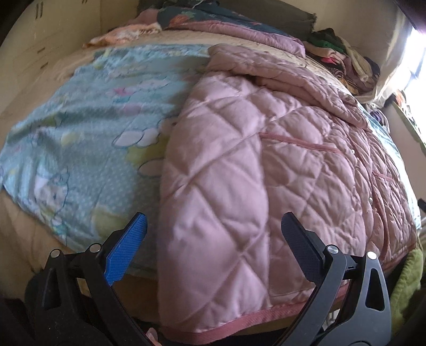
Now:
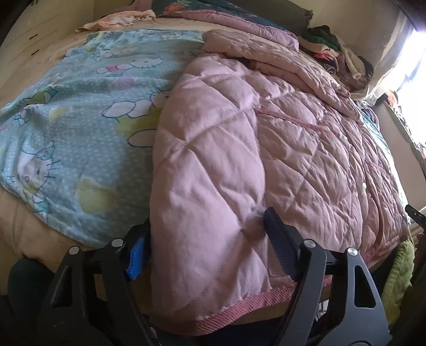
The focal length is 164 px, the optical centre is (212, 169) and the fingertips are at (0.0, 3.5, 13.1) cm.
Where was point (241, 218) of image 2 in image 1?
[241, 245]
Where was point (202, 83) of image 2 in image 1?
[206, 111]
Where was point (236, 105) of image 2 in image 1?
[239, 133]
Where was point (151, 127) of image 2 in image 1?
[159, 156]
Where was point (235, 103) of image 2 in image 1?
[238, 130]
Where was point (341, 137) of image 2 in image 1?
[348, 152]
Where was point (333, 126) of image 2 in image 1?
[339, 142]
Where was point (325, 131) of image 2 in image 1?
[330, 150]
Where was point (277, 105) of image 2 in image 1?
[282, 126]
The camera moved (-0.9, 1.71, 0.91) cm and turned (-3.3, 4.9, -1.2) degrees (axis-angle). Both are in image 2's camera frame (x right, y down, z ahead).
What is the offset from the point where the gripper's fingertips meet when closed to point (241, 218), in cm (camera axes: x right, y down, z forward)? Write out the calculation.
In image 1: (241, 245)
Lens distortion: small
Without the rotation = (241, 245) rotated by (3.3, -4.9, 1.2) degrees = (225, 233)
Shift in x = 225 - 241 = -16 px
Pixels from centre = 225 - 212 = 13 px
Depth = (focal length * move right - pixels from centre * move ahead) / shift = (164 * (-0.9) - 13 * 0.91) / (-16) = (-147.6 - 11.83) / (-16) = -159.43 / (-16) = 10.0 cm
Right of the camera = (x - centre x) * depth / focal length = (241 - 212) * 10.0 / 164 = 1.8 cm
Down from the camera = (y - centre y) * depth / focal length = (218 - 169) * 10.0 / 164 = 3.0 cm
Offset = (right, down, depth) - fingertips = (1.8, 3.0, 10.0) - (0.0, 3.5, 13.1) = (1.8, -0.5, -3.1) cm
Between the fingers? maybe
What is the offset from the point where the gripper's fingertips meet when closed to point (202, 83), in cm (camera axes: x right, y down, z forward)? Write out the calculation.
In image 1: (206, 111)
Lens distortion: too large to triangulate
Depth by eye ~ 16.1 cm
Right of the camera ~ -1.1 cm
Down from the camera ~ -9.3 cm
Offset = (right, down, depth) - fingertips = (-1.1, -9.3, 16.1) - (0.0, 3.5, 13.1) = (-1.1, -12.8, 3.0) cm
Between the fingers? no
